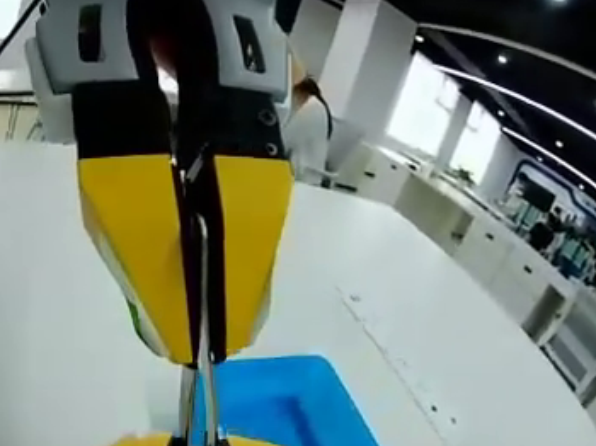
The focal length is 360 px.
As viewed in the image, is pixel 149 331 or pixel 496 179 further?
pixel 496 179

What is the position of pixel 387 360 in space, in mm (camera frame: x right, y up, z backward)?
(118, -163, -417)

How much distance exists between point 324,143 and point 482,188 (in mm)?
4548

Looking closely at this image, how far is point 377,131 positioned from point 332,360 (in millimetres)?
4417

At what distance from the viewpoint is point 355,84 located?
13.077 feet

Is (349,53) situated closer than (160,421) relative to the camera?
No

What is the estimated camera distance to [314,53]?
14.673ft

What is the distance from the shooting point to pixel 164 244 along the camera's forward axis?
0.072 m

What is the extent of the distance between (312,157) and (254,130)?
7.327 feet

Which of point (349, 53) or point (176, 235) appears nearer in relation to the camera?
point (176, 235)

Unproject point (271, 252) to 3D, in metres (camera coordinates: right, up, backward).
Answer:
(-0.006, -0.007, -0.086)

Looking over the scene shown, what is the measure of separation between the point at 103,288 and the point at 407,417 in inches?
13.85

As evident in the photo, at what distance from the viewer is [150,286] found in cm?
6.9

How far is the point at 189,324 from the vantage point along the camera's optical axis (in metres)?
0.072

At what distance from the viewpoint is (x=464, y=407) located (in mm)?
393

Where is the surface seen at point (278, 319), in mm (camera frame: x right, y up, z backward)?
(-20, -108, -397)

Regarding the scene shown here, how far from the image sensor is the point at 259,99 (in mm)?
97

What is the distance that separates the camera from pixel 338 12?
4388 mm

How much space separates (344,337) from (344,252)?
256 millimetres

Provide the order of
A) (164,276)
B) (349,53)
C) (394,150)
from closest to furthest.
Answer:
(164,276) < (349,53) < (394,150)

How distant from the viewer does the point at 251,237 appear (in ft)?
0.274

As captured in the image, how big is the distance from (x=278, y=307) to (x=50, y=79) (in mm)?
377

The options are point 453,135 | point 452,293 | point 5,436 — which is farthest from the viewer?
point 453,135
